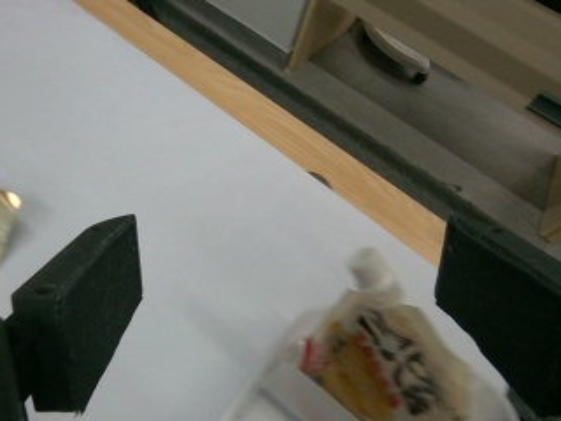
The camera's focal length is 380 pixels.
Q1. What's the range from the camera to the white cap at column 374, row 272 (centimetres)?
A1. 18.4 cm

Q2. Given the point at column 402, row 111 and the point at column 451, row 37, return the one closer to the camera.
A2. the point at column 451, row 37

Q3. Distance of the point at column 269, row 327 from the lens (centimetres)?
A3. 31.9 cm

